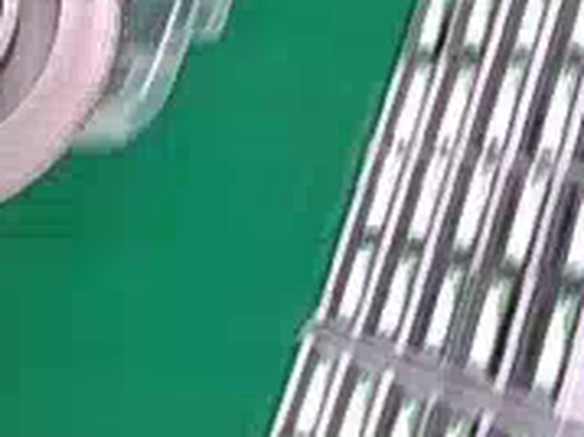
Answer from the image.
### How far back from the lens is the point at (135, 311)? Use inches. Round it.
19 inches

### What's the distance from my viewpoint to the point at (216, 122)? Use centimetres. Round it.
50 centimetres

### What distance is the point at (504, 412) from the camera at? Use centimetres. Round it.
48 centimetres

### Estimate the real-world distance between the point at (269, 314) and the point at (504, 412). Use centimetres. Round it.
19 centimetres

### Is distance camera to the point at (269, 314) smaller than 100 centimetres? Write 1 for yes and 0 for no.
1

